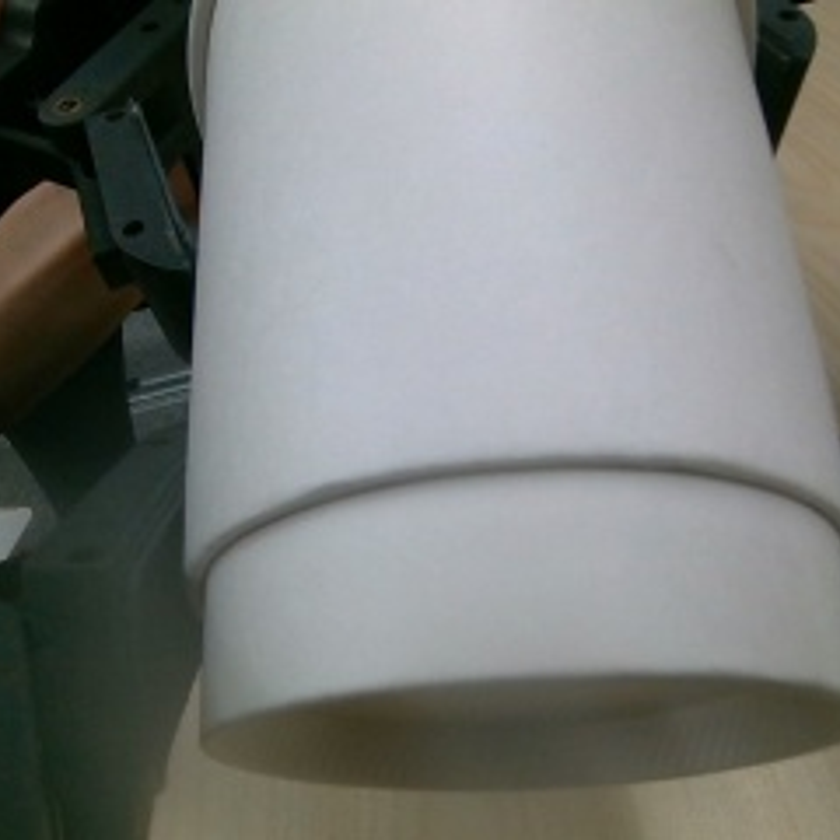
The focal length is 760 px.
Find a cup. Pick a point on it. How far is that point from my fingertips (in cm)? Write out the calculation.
Where the fingertips would meet: pixel (478, 463), depth: about 11.2 cm
Cup: pixel (502, 264), depth: about 5.9 cm
Forward = object depth - fingertip depth = 5.9 - 11.2 = -5.3 cm
Right of the fingertips: about -0.2 cm
Down from the fingertips: about -1.8 cm
Distance = sqrt(forward^2 + right^2 + down^2) = sqrt((-5.3)^2 + (-0.2)^2 + (-1.8)^2) = 5.6 cm
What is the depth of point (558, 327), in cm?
5.7
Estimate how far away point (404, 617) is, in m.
0.05
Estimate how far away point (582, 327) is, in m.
0.06
